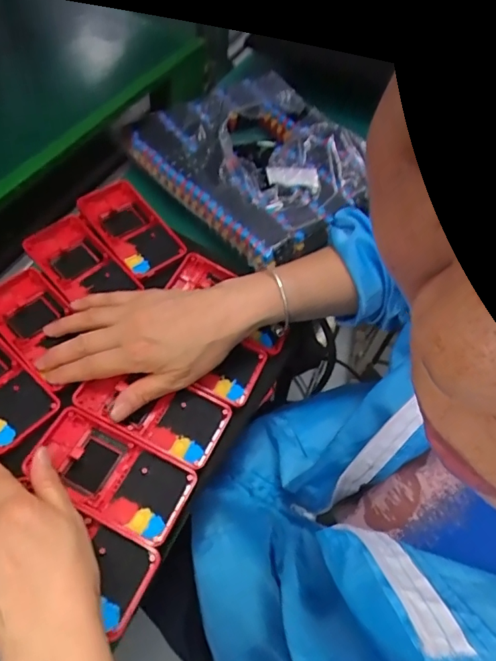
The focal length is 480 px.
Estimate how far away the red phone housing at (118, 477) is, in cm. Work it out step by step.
Edges: (40, 440), (178, 516)
True span: about 12.2 cm
Apparent span = sqrt((178 - 40)^2 + (516 - 440)^2) = 158 px
Depth = focal length * true span / apparent span = 480 * 12.2 / 158 = 37.1 cm
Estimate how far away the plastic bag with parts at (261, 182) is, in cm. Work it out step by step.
Edges: (168, 108), (323, 246)
True span: about 29.7 cm
Apparent span = sqrt((323 - 168)^2 + (246 - 108)^2) = 208 px
Depth = focal length * true span / apparent span = 480 * 29.7 / 208 = 68.5 cm
